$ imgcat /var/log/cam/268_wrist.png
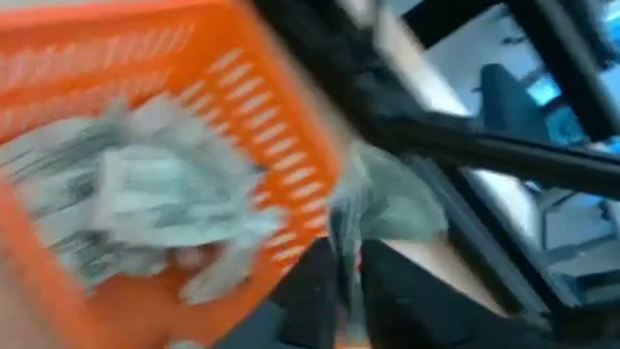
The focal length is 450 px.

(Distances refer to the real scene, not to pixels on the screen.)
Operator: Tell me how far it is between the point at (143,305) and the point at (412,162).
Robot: 21.5 cm
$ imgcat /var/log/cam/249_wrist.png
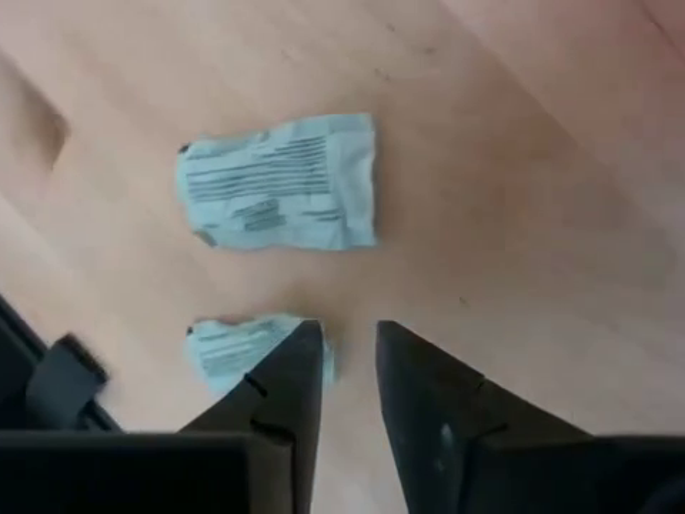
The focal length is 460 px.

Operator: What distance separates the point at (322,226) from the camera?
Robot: 11.9 cm
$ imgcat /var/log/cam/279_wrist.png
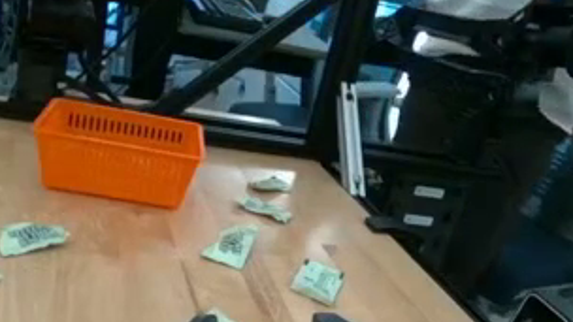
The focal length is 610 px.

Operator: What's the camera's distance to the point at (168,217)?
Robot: 53.5 cm
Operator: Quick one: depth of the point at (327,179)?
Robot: 75.6 cm
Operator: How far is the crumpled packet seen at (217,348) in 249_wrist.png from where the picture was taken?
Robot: 14.5 cm
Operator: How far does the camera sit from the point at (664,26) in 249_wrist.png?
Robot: 8.6 cm
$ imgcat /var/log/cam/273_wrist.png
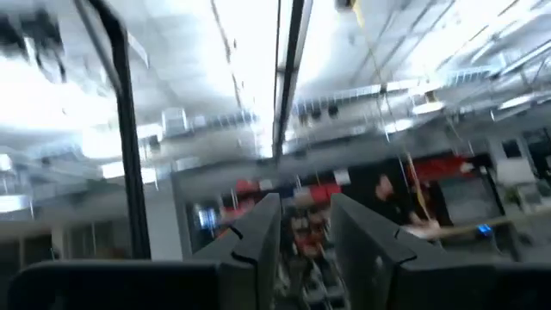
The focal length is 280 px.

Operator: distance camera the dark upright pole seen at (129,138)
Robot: 77.3 cm
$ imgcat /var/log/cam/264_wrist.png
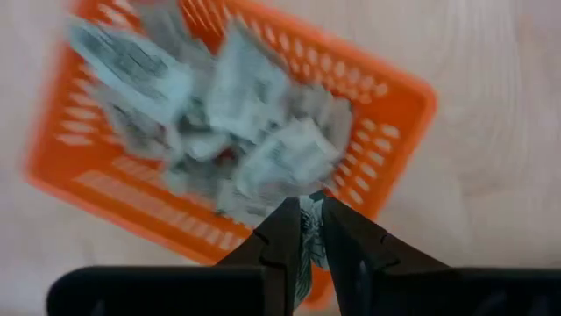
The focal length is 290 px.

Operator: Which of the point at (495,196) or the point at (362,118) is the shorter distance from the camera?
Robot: the point at (362,118)
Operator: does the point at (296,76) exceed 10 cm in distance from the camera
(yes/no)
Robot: yes
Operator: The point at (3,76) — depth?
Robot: 18.4 cm
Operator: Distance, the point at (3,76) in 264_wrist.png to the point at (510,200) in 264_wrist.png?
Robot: 33.8 cm
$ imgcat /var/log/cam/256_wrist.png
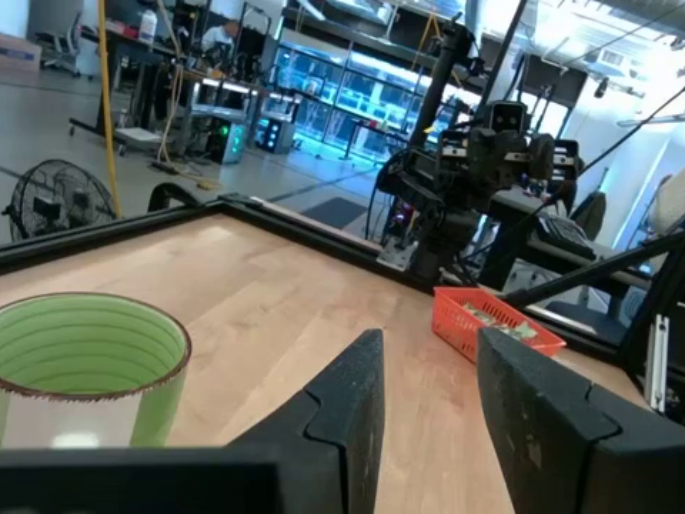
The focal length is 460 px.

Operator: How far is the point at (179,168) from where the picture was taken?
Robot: 411.6 cm
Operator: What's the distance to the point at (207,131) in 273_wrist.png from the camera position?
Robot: 358.9 cm
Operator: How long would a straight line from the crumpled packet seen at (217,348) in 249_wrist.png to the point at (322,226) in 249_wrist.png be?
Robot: 5.7 cm
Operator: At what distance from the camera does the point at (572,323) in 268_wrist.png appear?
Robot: 36.2 cm
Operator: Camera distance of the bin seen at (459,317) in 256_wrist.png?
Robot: 57.6 cm
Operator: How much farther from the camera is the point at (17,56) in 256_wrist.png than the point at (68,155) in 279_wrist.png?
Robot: 484.3 cm
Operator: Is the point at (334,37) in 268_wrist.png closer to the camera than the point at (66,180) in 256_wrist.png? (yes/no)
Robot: yes
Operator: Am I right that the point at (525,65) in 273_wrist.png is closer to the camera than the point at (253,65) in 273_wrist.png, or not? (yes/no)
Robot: no
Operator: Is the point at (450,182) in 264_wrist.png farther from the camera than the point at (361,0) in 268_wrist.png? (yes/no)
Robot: no
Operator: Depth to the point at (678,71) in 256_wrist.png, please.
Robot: 367.2 cm
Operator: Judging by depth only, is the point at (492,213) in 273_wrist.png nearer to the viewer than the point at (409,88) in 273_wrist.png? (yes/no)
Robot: yes
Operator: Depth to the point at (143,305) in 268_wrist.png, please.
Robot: 16.0 cm
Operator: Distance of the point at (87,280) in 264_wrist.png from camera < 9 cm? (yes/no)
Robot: yes
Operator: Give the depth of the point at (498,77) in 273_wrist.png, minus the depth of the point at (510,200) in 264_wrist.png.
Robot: 365.6 cm
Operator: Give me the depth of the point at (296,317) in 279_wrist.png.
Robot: 43.0 cm
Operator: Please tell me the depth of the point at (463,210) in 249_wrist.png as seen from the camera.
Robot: 10.9 cm
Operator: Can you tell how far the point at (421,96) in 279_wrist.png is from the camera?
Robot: 92.7 cm
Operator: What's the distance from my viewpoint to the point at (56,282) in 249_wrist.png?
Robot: 17.1 cm
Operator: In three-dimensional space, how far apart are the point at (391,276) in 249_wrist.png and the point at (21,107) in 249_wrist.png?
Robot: 13.2 cm
